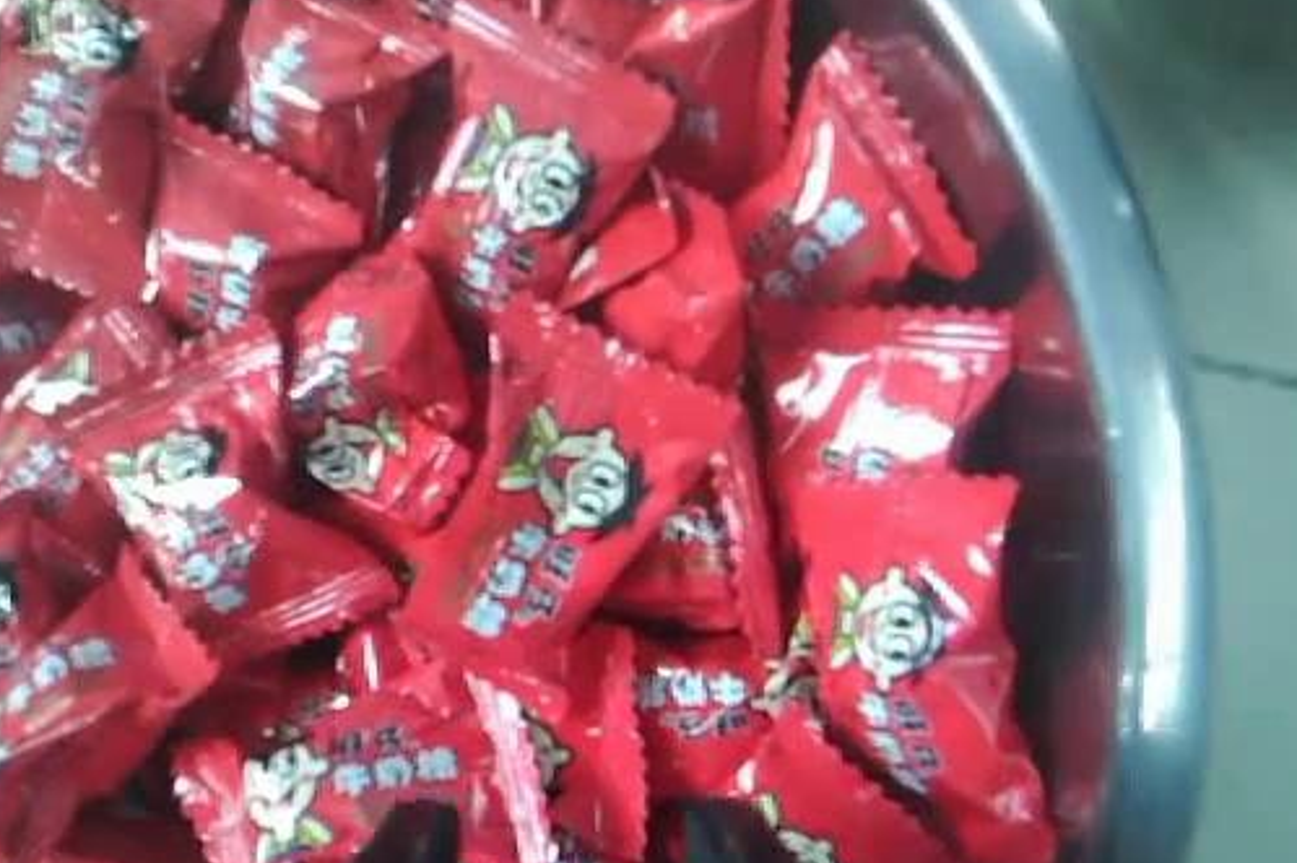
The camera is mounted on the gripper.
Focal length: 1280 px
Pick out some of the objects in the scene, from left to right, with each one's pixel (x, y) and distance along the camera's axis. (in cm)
- red candy packet: [188, 456], 15.8 cm
- red candy packet: [235, 235], 16.4 cm
- red candy packet: [593, 443], 14.5 cm
- red candy packet: [593, 775], 15.6 cm
- red candy packet: [700, 716], 15.3 cm
- red candy packet: [851, 393], 14.6 cm
- red candy packet: [853, 204], 14.3 cm

